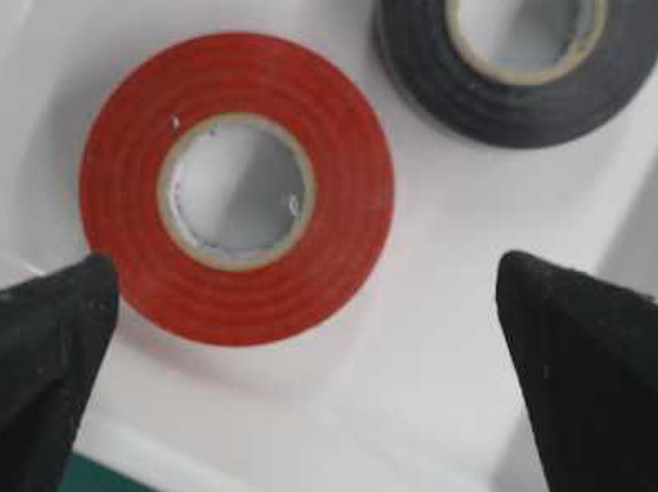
The distance between the lens and the spot at column 491, row 67 is 25 centimeters.
Measured point to point, the spot at column 226, row 12 and the spot at column 129, row 190 are 5 centimeters apart.
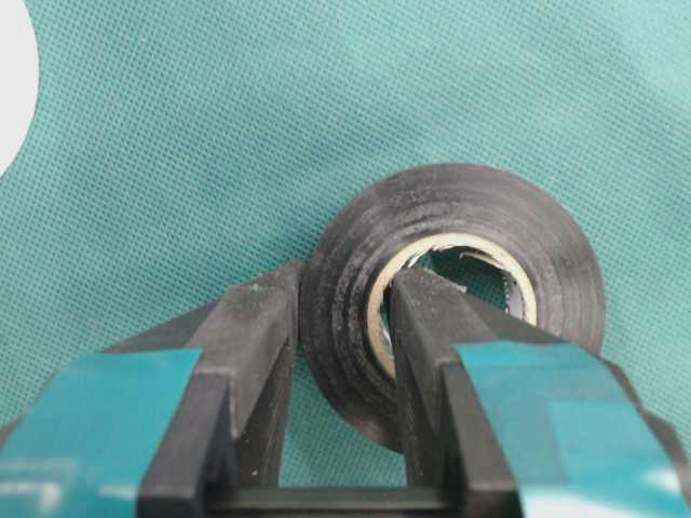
The distance between the lens and the spot at column 444, row 215 is 14 centimeters.
Measured point to point, the spot at column 306, row 253 and the spot at column 430, row 138 are 4 centimeters apart.
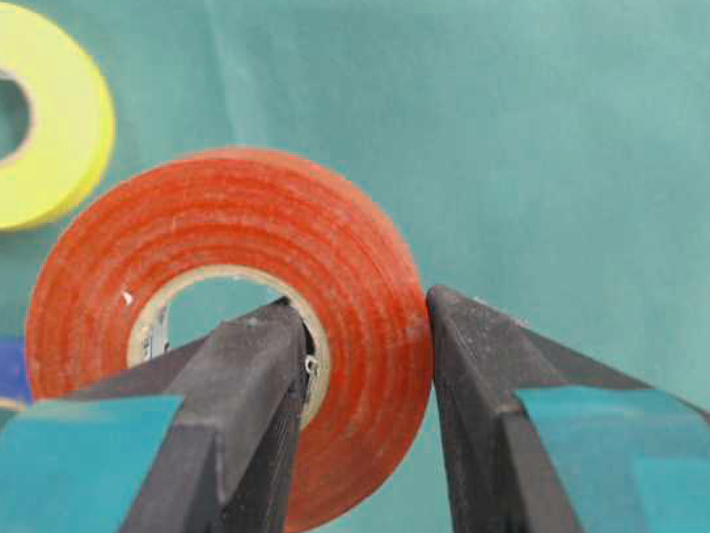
The distance between the lens and the spot at column 625, row 232 is 30 centimeters.
Measured point to point, the spot at column 419, row 356 and the spot at column 676, row 45 are 21 centimeters apart.
